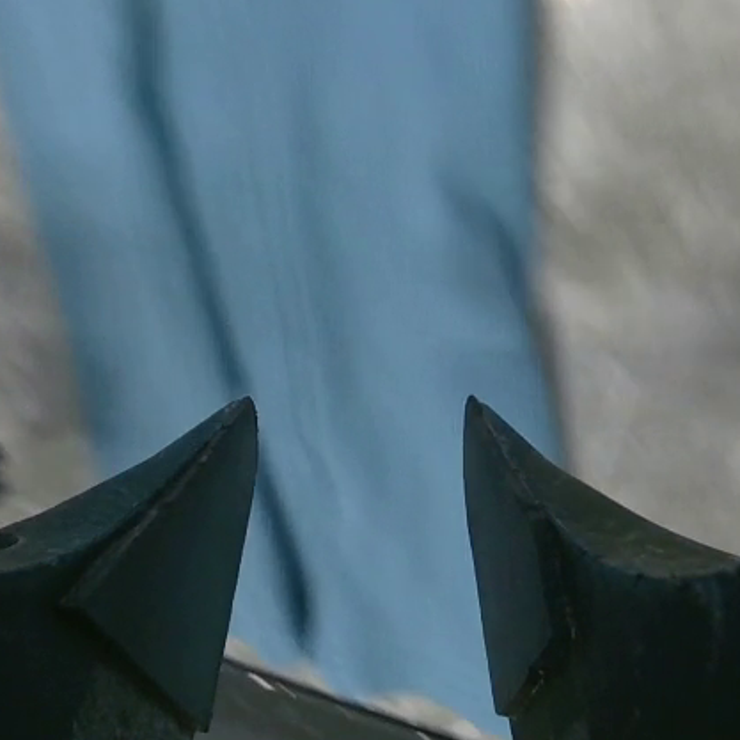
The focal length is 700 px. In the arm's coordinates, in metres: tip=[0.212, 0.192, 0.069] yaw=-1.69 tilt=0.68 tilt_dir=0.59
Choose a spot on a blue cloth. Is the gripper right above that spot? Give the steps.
Blue cloth: at (270, 107)
Going straight down, the gripper lands at: (468, 327)
Gap right in the picture ≈ -0.064 m
Gap up in the picture ≈ 0.059 m
Picture right, in the arm's axes = (cos(yaw), sin(yaw)) = (cos(-1.69), sin(-1.69)) = (-0.119, -0.993)
Picture up, in the arm's axes = (-sin(yaw), cos(yaw)) = (0.993, -0.119)
Move = gap right × picture right + gap up × picture up = -0.064 × (-0.119, -0.993) + 0.059 × (0.993, -0.119) = (0.066, 0.057) m
Goal = tip + move = (0.212, 0.192) + (0.066, 0.057) = (0.278, 0.249) m
Distance to move = √(0.066² + 0.057²) = 0.087 m
Lined up (within 0.02 m)? 0.087 ≥ 0.02, so no
